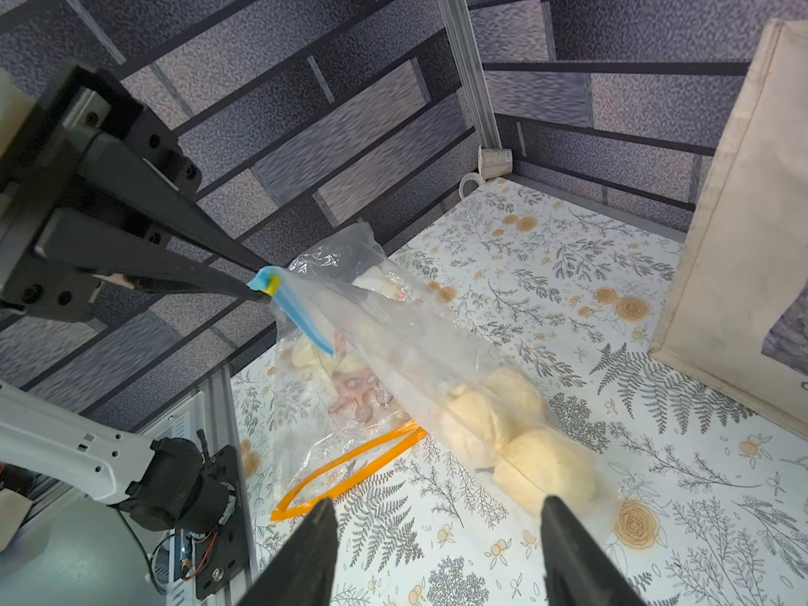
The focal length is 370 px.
sideways alignment to the bag seen at 807,314 - right: 27.9 centimeters
gripper approach offset of the bag seen at 807,314 - 18.4 centimeters
